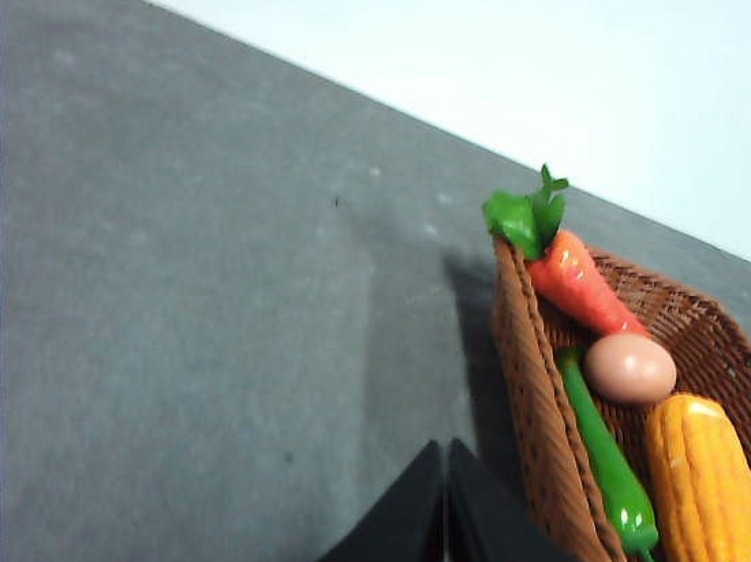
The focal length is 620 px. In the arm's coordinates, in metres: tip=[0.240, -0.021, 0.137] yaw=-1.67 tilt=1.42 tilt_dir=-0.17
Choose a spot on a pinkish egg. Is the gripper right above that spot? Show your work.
Pinkish egg: pixel (630, 368)
Going straight down, the gripper lands: below the image
Gap right in the image ≈ 0.151 m
Gap up in the image ≈ 0.209 m
Image right, in the arm's axes = (cos(yaw), sin(yaw)) = (cos(-1.67), sin(-1.67)) = (-0.099, -0.995)
Image up, in the arm's axes = (-sin(yaw), cos(yaw)) = (0.995, -0.099)
Move = gap right * image right + gap up * image up = 0.151 * (-0.099, -0.995) + 0.209 * (0.995, -0.099) = (0.193, -0.171) m
New position = tip + move = (0.240, -0.021) + (0.193, -0.171) = (0.433, -0.192) m
Distance to move = sqrt(0.193^2 + (-0.171)^2) = 0.258 m
Lined up (within 0.02 m)? 0.258 >= 0.02, so no
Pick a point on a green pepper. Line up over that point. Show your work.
Green pepper: pixel (609, 460)
Going straight down, the gripper lands: below the image
Gap right in the image ≈ 0.115 m
Gap up in the image ≈ 0.122 m
Image right, in the arm's axes = (cos(yaw), sin(yaw)) = (cos(-1.67), sin(-1.67)) = (-0.099, -0.995)
Image up, in the arm's axes = (-sin(yaw), cos(yaw)) = (0.995, -0.099)
Move = gap right * image right + gap up * image up = 0.115 * (-0.099, -0.995) + 0.122 * (0.995, -0.099) = (0.110, -0.127) m
New position = tip + move = (0.240, -0.021) + (0.110, -0.127) = (0.350, -0.148) m
Distance to move = sqrt(0.110^2 + (-0.127)^2) = 0.168 m
Lined up before the move (within 0.02 m)? 0.168 >= 0.02, so no
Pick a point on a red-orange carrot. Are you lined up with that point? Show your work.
Red-orange carrot: pixel (585, 281)
Going straight down, the gripper lands: below the image
Gap right in the image ≈ 0.117 m
Gap up in the image ≈ 0.256 m
Image right, in the arm's axes = (cos(yaw), sin(yaw)) = (cos(-1.67), sin(-1.67)) = (-0.099, -0.995)
Image up, in the arm's axes = (-sin(yaw), cos(yaw)) = (0.995, -0.099)
Move = gap right * image right + gap up * image up = 0.117 * (-0.099, -0.995) + 0.256 * (0.995, -0.099) = (0.243, -0.142) m
New position = tip + move = (0.240, -0.021) + (0.243, -0.142) = (0.483, -0.163) m
Distance to move = sqrt(0.243^2 + (-0.142)^2) = 0.281 m
Lined up (within 0.02 m)? 0.281 >= 0.02, so no
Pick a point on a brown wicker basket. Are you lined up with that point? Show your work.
Brown wicker basket: pixel (545, 431)
Going straight down, the gripper lands: below the image
Gap right in the image ≈ 0.072 m
Gap up in the image ≈ 0.106 m
Image right, in the arm's axes = (cos(yaw), sin(yaw)) = (cos(-1.67), sin(-1.67)) = (-0.099, -0.995)
Image up, in the arm's axes = (-sin(yaw), cos(yaw)) = (0.995, -0.099)
Move = gap right * image right + gap up * image up = 0.072 * (-0.099, -0.995) + 0.106 * (0.995, -0.099) = (0.098, -0.082) m
New position = tip + move = (0.240, -0.021) + (0.098, -0.082) = (0.338, -0.103) m
Distance to move = sqrt(0.098^2 + (-0.082)^2) = 0.128 m
Lined up (within 0.02 m)? 0.128 >= 0.02, so no
